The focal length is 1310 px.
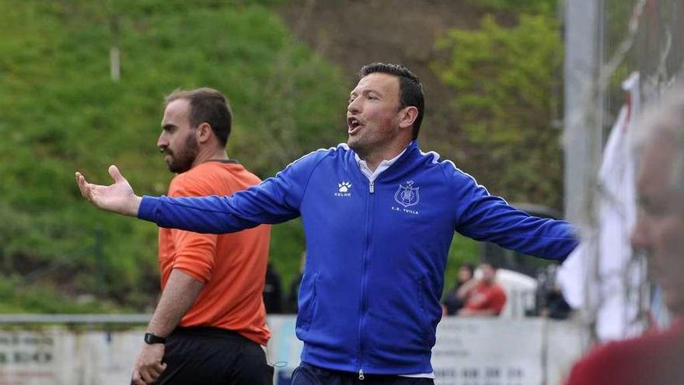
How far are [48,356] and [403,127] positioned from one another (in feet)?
30.0

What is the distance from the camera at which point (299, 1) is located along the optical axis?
114 feet

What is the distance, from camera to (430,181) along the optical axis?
17.7 ft

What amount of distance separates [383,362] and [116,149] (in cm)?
2197

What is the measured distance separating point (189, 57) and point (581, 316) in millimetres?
27261

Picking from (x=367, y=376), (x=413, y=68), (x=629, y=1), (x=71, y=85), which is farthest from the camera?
(x=413, y=68)

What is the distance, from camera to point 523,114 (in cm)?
3030

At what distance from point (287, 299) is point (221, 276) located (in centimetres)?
1136

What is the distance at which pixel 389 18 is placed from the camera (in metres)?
36.2

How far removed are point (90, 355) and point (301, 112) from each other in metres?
14.8

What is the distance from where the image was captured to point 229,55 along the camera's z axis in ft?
97.7

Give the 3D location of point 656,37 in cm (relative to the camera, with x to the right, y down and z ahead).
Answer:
(90, -44, 373)

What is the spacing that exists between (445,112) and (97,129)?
9.54 m

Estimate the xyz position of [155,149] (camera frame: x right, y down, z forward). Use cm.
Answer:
(-384, -88, 2689)

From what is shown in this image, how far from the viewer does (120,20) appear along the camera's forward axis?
98.7 ft

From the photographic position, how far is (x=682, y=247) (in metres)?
2.24

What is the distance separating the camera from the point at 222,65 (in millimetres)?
29391

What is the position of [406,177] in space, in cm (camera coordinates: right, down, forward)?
(26, -6, 539)

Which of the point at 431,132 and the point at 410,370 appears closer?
the point at 410,370

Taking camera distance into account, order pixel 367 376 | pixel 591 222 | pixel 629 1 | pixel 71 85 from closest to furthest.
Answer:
pixel 591 222 < pixel 629 1 < pixel 367 376 < pixel 71 85

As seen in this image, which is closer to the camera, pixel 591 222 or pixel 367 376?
pixel 591 222

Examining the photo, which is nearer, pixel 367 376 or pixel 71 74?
pixel 367 376

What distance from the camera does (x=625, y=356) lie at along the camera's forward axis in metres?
2.32
